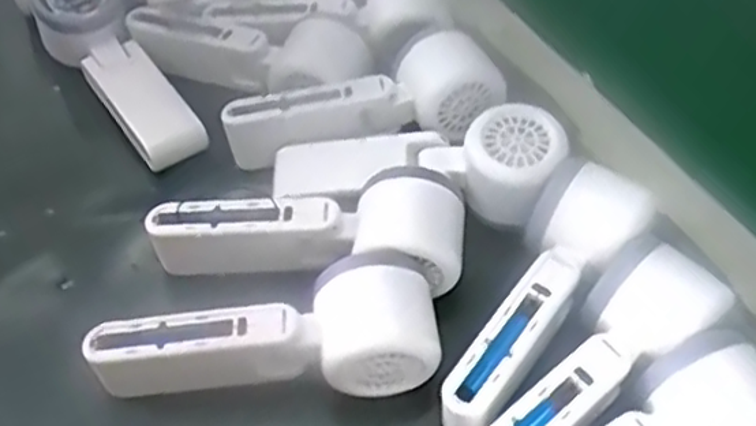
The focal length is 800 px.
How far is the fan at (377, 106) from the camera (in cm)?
48.6
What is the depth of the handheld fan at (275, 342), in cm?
39.0
